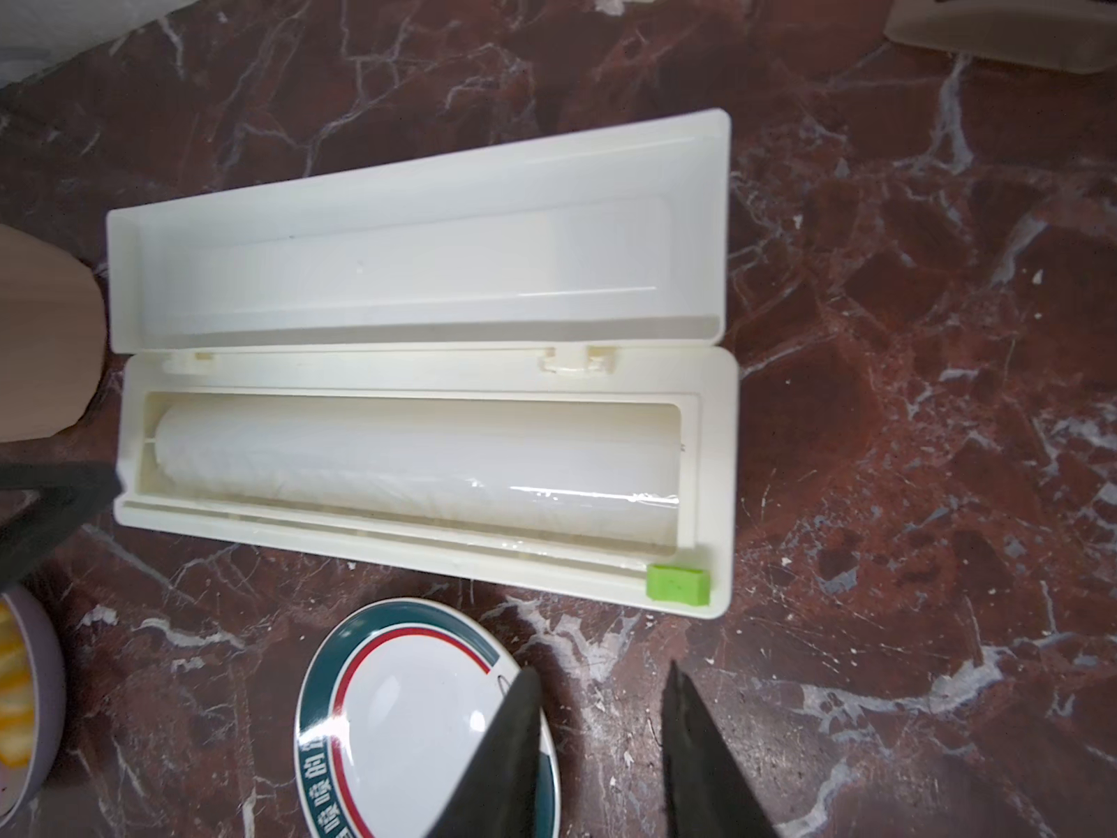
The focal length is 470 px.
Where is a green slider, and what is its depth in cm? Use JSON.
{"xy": [671, 583], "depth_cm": 16.5}
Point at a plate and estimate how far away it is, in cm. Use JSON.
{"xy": [411, 676], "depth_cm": 29.1}
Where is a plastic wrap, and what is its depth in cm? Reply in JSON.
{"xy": [569, 469], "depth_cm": 18.9}
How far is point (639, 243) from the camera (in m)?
0.178
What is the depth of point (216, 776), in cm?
34.6
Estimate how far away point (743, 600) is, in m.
0.238
